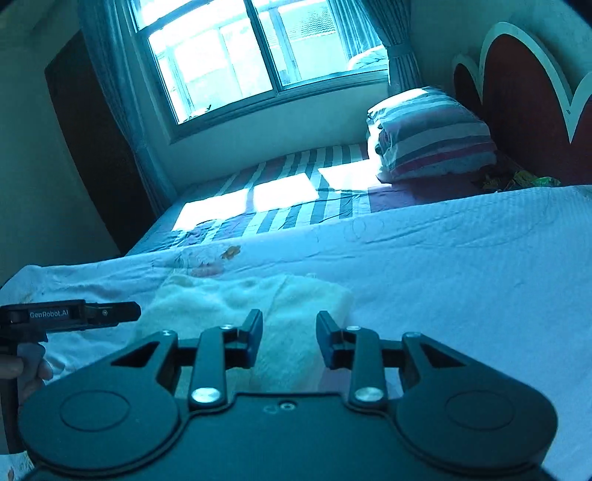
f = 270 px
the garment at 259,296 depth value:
0.23 m
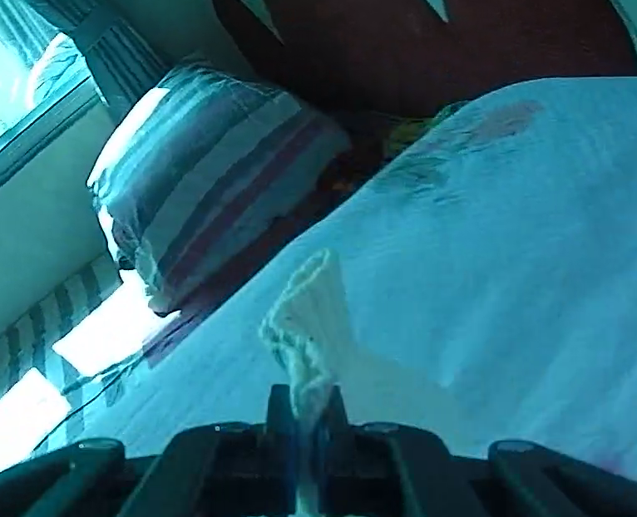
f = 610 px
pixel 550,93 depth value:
0.40 m
